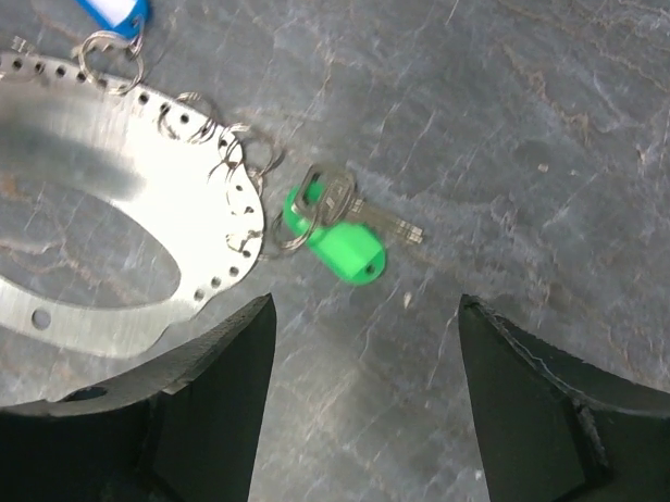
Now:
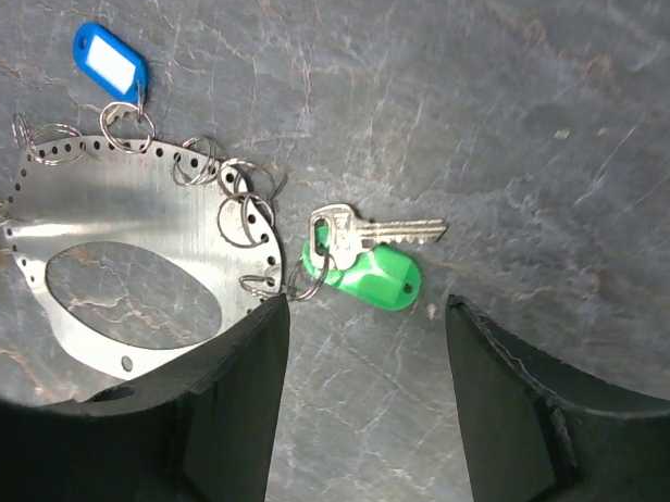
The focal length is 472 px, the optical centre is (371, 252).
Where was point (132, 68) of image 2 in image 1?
[131, 2]
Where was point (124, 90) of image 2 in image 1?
[116, 22]
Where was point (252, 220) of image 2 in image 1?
[239, 189]
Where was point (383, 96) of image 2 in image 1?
[399, 100]
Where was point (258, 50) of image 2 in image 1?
[282, 25]
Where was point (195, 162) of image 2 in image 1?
[185, 118]
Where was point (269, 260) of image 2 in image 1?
[249, 233]
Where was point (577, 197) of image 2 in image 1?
[545, 221]
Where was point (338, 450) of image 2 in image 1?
[288, 425]
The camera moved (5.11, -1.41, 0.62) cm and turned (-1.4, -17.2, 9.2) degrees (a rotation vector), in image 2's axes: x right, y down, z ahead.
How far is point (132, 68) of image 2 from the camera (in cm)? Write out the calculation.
In image 1: (131, 2)
Lens distortion: small
Corrected for the turn = (131, 2) rotated by (1.4, 17.2, -9.2) degrees = (255, 42)
Shift in x = 255 − 132 = 123 px
Pixels from centre = 255 − 371 = -116 px
Depth = (focal length × move right − pixels from centre × move ahead) ÷ shift = (472 × 5.11 − (-116) × 0.62) ÷ 123 = (2411.92 − (-71.92)) ÷ 123 = 2483.84 ÷ 123 = 20.2 cm
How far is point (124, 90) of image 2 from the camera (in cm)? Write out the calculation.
In image 1: (116, 22)
Lens distortion: small
Corrected for the turn = (116, 22) rotated by (1.4, 17.2, -9.2) degrees = (246, 63)
Shift in x = 246 − 124 = 122 px
Pixels from centre = 246 − 371 = -125 px
Depth = (focal length × move right − pixels from centre × move ahead) ÷ shift = (472 × 5.11 − (-125) × 0.62) ÷ 122 = (2411.92 − (-77.5)) ÷ 122 = 2489.42 ÷ 122 = 20.4 cm
